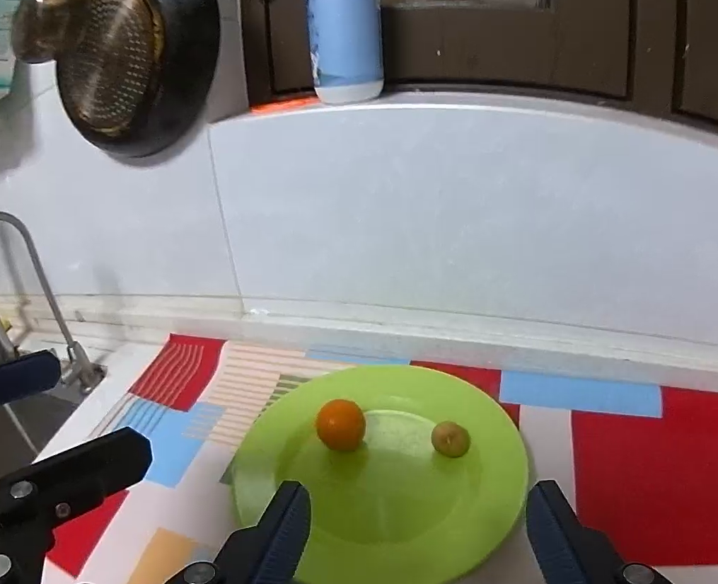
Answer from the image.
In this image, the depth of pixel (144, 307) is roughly 509 mm.
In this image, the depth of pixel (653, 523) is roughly 226 mm.
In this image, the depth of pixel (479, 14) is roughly 317 mm.
